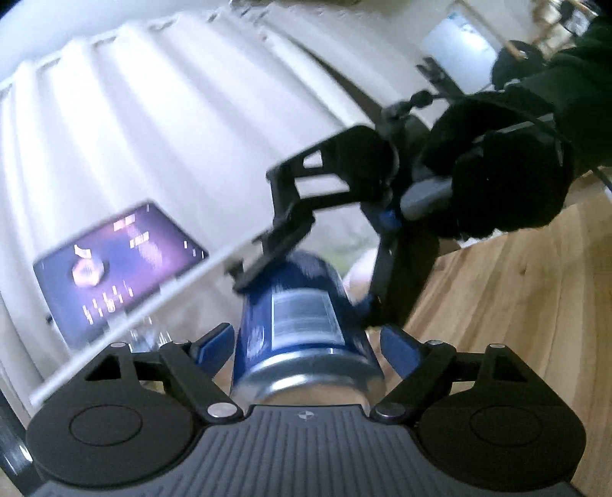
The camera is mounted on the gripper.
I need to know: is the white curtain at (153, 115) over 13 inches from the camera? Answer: yes
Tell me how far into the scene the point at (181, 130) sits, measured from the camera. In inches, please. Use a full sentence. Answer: Seen from the camera, the point at (181, 130) lies at a depth of 31.4 inches.
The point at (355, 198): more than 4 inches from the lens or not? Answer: yes
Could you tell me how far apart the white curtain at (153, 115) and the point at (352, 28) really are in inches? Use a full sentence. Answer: From the white curtain at (153, 115) to the point at (352, 28) it is 67.1 inches.
